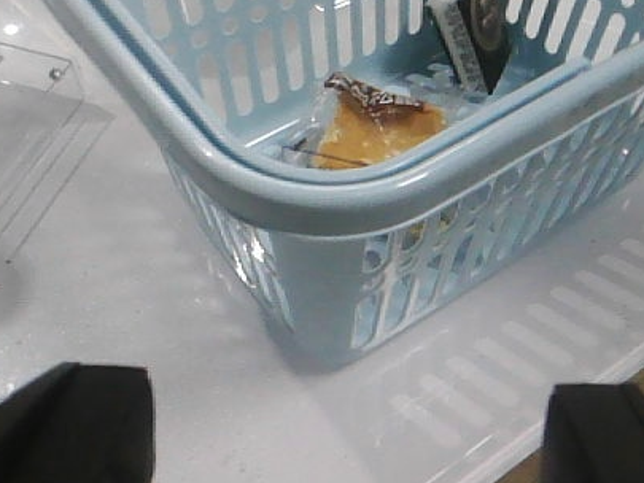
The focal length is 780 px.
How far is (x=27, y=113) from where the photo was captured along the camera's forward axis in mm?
526

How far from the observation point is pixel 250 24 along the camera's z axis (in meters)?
0.448

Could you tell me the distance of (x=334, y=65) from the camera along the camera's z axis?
1.669 ft

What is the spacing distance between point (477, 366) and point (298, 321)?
0.105 m

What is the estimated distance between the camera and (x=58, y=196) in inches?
19.07

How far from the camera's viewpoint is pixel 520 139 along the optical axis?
27.0 cm

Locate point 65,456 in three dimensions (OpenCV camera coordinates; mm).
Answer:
(-30, 25, 92)

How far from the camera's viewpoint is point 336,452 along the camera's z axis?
38.2 centimetres

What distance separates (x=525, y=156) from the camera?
0.914 ft

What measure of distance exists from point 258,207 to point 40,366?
22.3cm

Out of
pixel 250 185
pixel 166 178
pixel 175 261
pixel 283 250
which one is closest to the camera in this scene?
pixel 250 185

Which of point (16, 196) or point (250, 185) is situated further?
point (16, 196)

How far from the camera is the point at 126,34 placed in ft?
0.942

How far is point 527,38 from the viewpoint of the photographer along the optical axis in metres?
0.520

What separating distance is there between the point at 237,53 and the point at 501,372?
0.241m

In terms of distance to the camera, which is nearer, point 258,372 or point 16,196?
point 258,372

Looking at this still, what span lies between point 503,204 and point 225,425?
0.574ft

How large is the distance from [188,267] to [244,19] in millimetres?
144

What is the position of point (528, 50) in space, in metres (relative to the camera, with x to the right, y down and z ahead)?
(0.139, -0.129, 0.522)

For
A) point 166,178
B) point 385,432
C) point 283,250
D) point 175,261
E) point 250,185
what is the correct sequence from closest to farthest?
point 250,185, point 283,250, point 385,432, point 175,261, point 166,178

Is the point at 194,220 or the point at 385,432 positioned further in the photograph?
the point at 194,220

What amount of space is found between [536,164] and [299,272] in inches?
4.64

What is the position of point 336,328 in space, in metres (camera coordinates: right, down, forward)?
(0.007, 0.040, 0.361)
